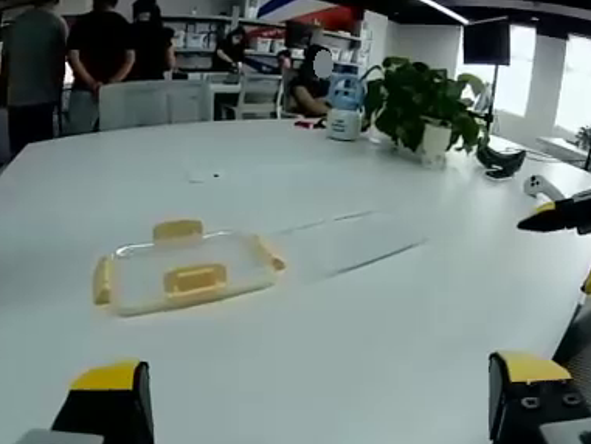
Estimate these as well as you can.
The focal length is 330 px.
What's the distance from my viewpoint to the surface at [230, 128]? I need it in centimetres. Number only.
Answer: 106.6
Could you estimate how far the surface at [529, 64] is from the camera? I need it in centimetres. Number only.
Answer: 409.8
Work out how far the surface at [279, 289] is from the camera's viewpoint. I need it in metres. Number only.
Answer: 0.331
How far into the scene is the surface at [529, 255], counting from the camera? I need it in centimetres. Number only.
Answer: 41.5
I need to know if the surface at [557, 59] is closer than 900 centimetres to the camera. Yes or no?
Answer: yes
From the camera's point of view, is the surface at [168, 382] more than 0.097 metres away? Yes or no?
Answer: yes
